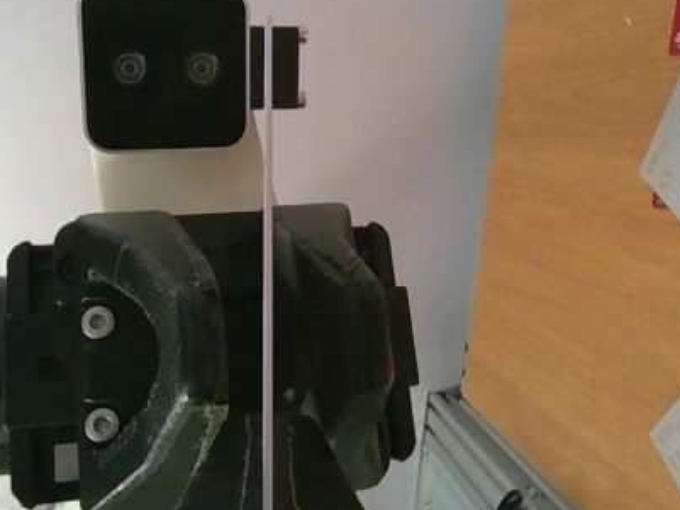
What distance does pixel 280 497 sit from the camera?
0.241ft

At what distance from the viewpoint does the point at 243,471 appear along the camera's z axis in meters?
0.075

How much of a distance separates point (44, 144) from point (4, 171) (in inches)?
2.08

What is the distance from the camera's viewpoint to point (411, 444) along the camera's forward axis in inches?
7.14

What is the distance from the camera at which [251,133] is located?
0.176 meters

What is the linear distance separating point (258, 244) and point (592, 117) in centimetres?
47.8

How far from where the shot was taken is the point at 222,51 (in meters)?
0.167

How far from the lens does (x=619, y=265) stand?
0.533 m

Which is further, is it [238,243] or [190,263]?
[238,243]

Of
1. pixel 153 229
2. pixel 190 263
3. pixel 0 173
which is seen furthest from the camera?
pixel 0 173

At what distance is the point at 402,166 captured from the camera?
0.792 meters

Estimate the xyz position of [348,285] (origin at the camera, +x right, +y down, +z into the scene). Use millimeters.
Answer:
(1, 4, 99)

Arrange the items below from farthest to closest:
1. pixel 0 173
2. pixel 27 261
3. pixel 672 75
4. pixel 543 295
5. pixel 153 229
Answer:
pixel 0 173, pixel 543 295, pixel 672 75, pixel 27 261, pixel 153 229

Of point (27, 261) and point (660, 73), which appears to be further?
point (660, 73)

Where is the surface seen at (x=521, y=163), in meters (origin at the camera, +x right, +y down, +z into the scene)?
(0.176, -0.091, 0.673)

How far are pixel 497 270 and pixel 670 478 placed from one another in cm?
27.7

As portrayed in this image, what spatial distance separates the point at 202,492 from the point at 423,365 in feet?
2.652

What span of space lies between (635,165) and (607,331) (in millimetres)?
130

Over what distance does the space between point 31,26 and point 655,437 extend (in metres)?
0.669

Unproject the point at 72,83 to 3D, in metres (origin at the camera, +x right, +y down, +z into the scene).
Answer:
(-0.286, -0.183, 0.676)

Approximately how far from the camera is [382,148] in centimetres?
78.0

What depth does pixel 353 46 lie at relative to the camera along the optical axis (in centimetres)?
74.4

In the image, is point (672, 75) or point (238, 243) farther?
point (672, 75)
